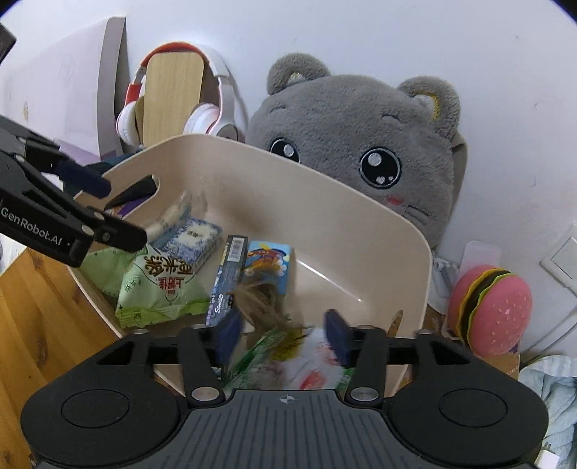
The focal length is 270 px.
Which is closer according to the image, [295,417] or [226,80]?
[295,417]

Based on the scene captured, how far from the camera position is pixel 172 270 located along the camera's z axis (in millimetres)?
218

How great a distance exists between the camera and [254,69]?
0.29 m

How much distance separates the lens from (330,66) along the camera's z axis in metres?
0.25

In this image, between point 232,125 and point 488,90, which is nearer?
point 488,90

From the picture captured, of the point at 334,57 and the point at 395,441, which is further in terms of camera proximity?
the point at 334,57

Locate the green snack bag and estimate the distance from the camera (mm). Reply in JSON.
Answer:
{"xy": [158, 284], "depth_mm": 201}

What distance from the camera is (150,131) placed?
384 mm

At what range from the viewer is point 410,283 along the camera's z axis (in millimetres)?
204

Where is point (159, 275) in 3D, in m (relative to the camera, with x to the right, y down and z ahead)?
(-0.103, 0.017, 0.204)

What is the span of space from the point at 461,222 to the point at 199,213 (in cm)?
34.3

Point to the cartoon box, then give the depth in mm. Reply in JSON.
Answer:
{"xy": [268, 258], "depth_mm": 288}

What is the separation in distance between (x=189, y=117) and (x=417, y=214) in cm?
32.7

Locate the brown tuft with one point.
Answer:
[263, 299]

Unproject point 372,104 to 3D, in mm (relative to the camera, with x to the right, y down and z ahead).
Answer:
(83, -145, 225)

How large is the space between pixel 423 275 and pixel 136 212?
0.975ft

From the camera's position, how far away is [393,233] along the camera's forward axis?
8.79 inches

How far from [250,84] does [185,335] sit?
1.129ft

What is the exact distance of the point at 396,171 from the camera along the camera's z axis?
24.4 centimetres

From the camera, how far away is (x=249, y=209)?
1.010 ft
